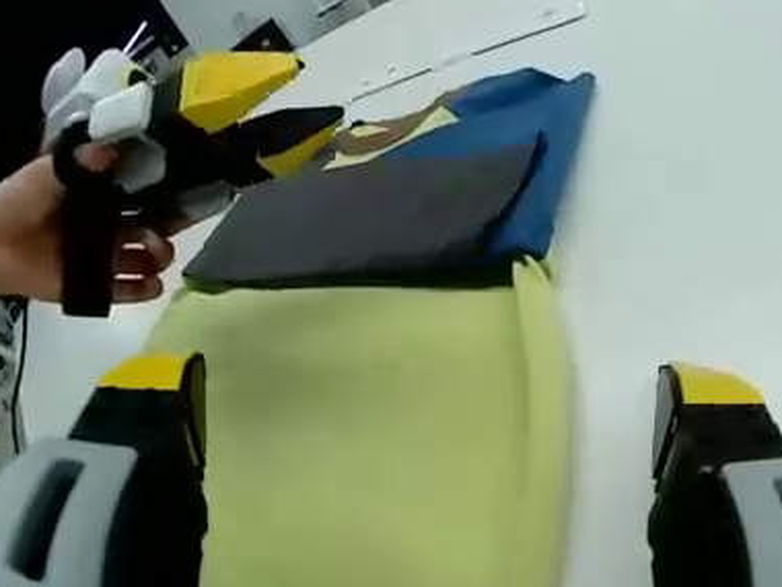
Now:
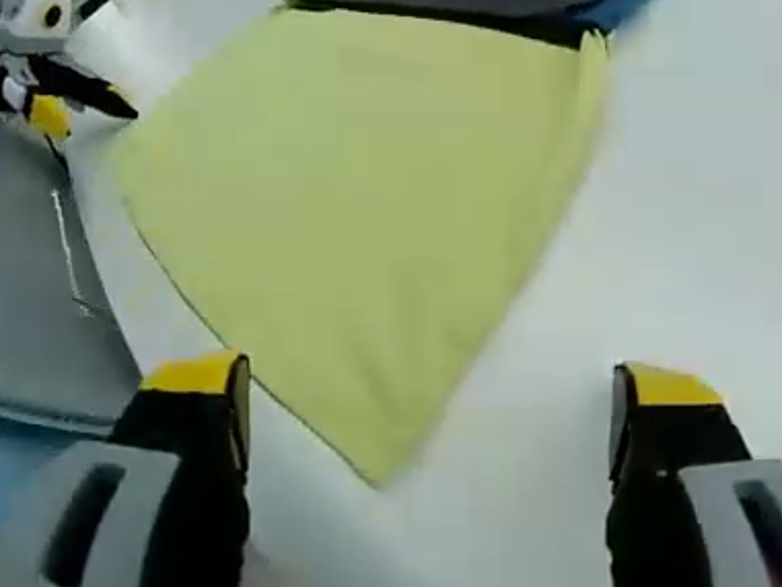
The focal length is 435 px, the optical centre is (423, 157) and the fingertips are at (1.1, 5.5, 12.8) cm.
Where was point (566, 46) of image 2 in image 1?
[498, 286]
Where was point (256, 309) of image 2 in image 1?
out of view
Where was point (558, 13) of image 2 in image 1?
[475, 242]
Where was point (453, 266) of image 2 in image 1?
out of view
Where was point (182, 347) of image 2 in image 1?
out of view
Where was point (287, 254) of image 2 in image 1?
out of view
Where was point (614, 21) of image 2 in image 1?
[545, 233]
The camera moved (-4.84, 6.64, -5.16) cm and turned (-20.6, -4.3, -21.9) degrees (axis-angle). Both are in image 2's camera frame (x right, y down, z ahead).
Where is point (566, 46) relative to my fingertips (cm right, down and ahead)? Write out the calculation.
Match in image 1: (498, 286)
Lens distortion: too large to triangulate
Depth ≈ 23.9 cm
Right of the camera ≈ 8.4 cm
Down from the camera ≈ -6.5 cm
Offset = (right, down, depth) - fingertips = (8.4, -6.5, 23.9) - (1.1, 5.5, 12.8) = (7.3, -12.0, 11.1) cm
Is that point where the fingertips would close? no
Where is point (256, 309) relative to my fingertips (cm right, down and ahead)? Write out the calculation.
Match in image 1: out of view, so can't triangulate
Depth ≈ 16.5 cm
Right of the camera ≈ -7.0 cm
Down from the camera ≈ 6.4 cm
Offset = (right, down, depth) - fingertips = (-7.0, 6.4, 16.5) - (1.1, 5.5, 12.8) = (-8.1, 0.9, 3.7) cm
Is that point where the fingertips would close? no
